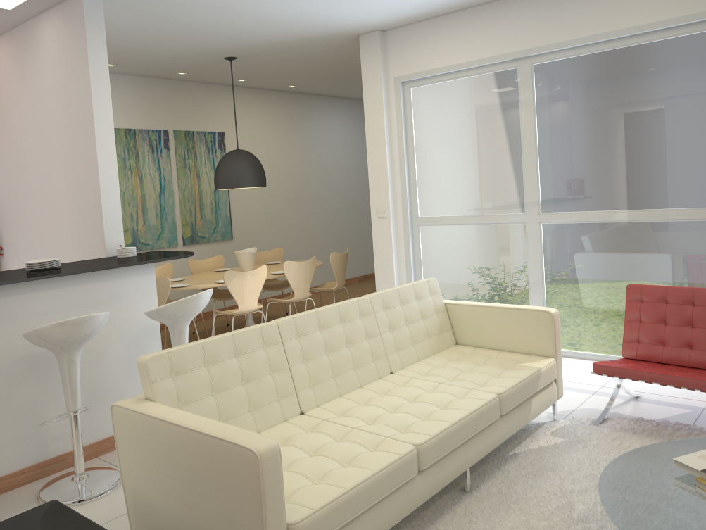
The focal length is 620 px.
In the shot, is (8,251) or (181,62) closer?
(8,251)

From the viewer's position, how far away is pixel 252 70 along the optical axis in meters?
7.73

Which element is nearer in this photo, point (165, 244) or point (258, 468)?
point (258, 468)

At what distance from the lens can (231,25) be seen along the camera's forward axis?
567cm

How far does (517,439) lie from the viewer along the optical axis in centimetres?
386

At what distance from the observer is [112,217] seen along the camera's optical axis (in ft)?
15.6

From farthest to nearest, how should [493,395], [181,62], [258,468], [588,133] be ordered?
[181,62]
[588,133]
[493,395]
[258,468]

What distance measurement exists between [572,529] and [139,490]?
190cm

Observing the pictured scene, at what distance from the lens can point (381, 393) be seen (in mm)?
3572

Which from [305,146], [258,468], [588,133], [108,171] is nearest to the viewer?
[258,468]

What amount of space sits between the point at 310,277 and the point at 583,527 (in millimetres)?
4398

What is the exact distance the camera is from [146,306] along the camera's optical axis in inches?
169

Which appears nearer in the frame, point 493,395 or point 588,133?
point 493,395

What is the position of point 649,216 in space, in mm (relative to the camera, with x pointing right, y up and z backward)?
(2348, 386, -4936)

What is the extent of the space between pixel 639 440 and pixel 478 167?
2913mm

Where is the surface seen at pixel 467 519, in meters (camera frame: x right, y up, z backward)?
(0.54, -1.19, -3.00)

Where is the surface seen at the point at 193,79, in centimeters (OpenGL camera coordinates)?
(-211, 245, -810)

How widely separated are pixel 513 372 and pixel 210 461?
6.81 ft

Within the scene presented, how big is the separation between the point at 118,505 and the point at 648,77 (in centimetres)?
470

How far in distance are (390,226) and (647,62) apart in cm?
278

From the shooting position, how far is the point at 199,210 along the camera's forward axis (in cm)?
830

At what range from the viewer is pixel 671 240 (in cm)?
487

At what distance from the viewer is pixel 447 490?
10.8 ft
